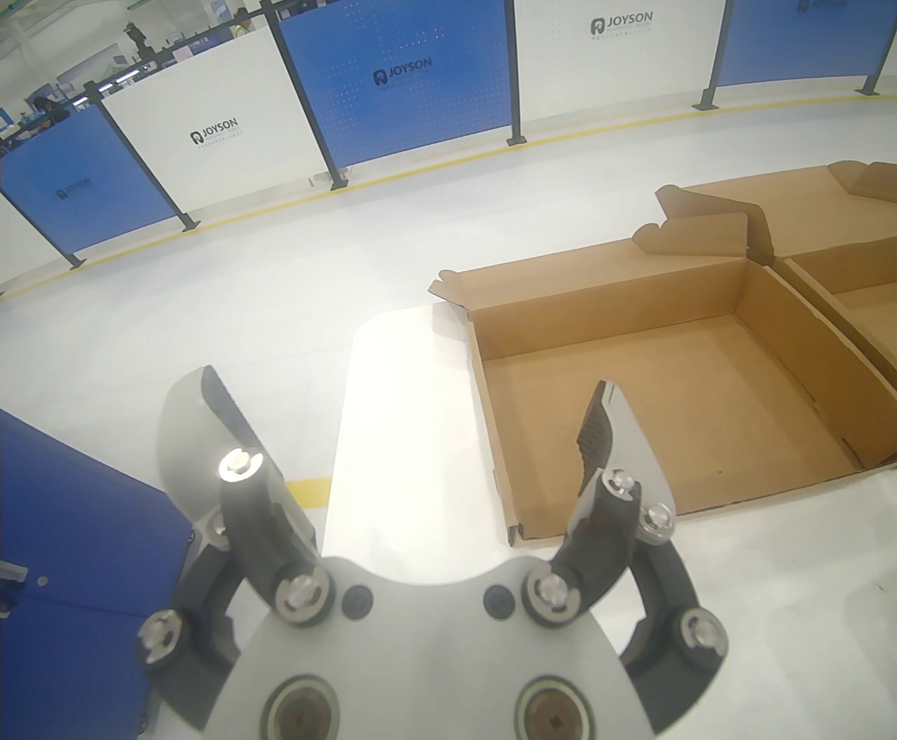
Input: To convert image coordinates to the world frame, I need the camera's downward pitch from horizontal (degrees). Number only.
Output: 49
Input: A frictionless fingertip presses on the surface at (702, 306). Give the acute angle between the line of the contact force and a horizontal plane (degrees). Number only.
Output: 13
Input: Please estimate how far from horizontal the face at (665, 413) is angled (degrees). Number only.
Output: 1
